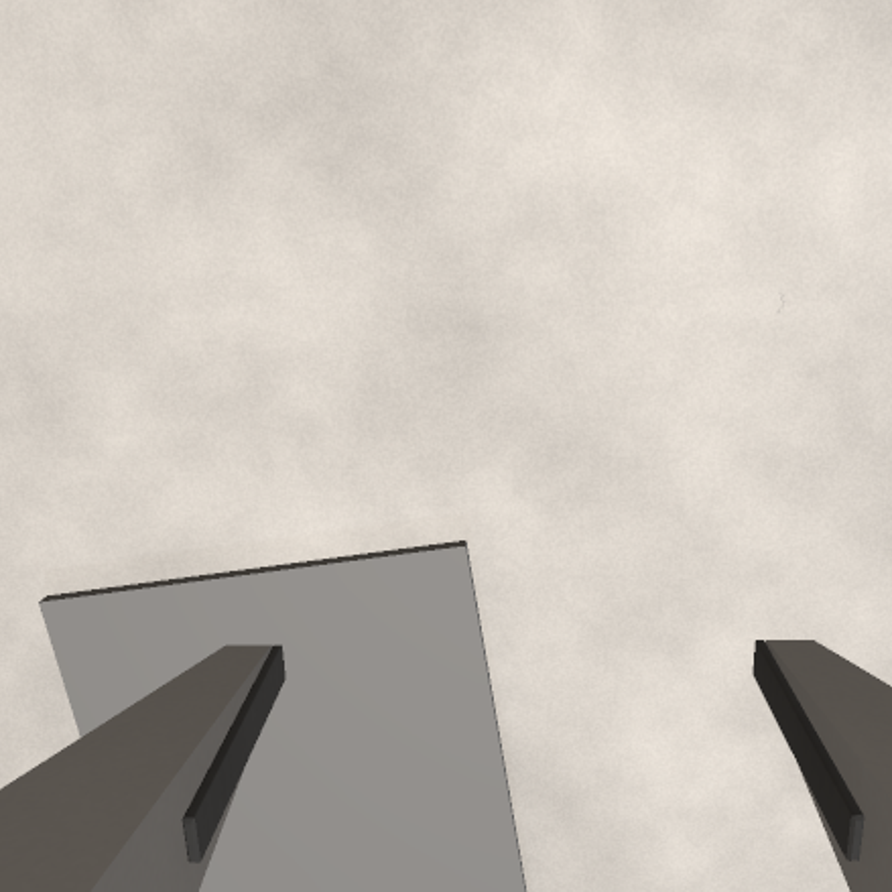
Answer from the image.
Give me the depth of the tile. No need to be exact.
Answer:
19 cm
Looking down from my wrist, is the tile off to my left? Write 1 for yes and 0 for no.
Answer:
1
How far ahead, along the approach direction, is the surface at [441, 545] from the gripper fingers? No need to be exact.
Answer:
8 cm
Which one, up or down in the camera frame, makes the tool point straight at the tile?
Answer:
down
